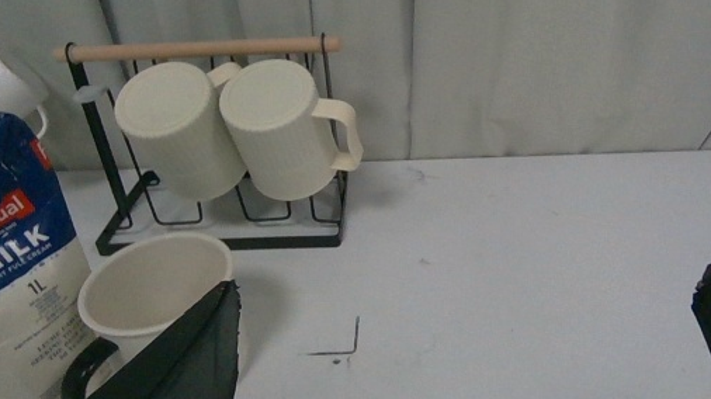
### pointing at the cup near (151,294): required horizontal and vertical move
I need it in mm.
left 186; down 212

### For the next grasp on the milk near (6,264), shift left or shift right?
left

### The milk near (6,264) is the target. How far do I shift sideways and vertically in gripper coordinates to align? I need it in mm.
left 218; down 127

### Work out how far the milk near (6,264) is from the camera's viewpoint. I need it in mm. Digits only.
295

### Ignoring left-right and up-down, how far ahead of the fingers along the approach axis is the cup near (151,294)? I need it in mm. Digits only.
218

